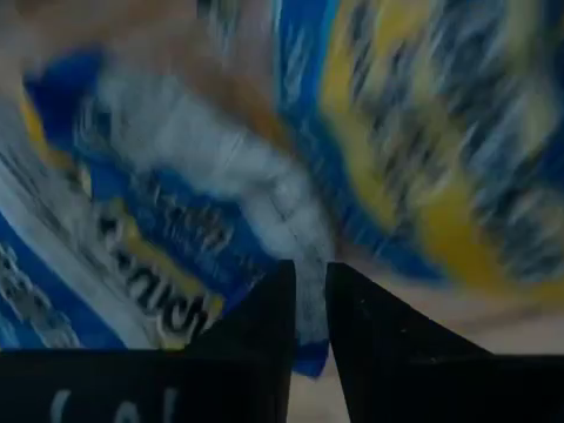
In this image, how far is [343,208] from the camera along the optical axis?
176mm

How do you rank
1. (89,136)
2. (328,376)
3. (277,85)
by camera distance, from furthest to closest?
(328,376) > (89,136) > (277,85)

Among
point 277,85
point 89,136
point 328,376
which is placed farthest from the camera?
point 328,376

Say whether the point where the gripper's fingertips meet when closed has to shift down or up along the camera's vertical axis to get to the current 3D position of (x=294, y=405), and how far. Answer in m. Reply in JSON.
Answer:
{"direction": "down", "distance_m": 0.097}

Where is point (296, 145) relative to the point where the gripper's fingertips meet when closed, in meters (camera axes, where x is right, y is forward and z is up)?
(-0.003, 0.059, 0.049)

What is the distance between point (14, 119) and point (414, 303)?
0.222 metres

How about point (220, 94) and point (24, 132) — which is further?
point (24, 132)

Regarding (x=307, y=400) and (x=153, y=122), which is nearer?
(x=153, y=122)

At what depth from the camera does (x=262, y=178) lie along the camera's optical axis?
6.77 inches

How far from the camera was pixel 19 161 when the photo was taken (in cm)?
19.5

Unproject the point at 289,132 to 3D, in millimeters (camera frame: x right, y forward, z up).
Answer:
(3, 167, 35)

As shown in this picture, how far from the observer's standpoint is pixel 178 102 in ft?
0.560

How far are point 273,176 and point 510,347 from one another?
0.146 meters

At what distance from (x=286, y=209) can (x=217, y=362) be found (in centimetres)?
14.0

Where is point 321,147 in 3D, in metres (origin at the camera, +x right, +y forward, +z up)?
(0.017, 0.166, 0.028)

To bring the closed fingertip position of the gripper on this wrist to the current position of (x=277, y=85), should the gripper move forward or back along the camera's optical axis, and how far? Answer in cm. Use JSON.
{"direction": "forward", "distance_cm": 5.2}

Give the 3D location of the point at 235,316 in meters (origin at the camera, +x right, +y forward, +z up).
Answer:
(-0.009, 0.070, -0.019)

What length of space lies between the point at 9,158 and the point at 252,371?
0.711 ft

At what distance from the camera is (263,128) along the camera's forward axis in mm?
169

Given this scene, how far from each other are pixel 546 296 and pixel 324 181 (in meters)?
0.117

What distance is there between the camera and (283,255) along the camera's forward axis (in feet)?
0.584

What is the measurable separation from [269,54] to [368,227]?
8.8 cm

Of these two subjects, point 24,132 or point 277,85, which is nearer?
point 277,85

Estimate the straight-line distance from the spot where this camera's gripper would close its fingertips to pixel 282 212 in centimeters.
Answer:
6.8

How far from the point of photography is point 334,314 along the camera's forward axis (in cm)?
9.2

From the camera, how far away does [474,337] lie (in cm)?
19.0

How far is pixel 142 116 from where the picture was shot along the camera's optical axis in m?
0.175
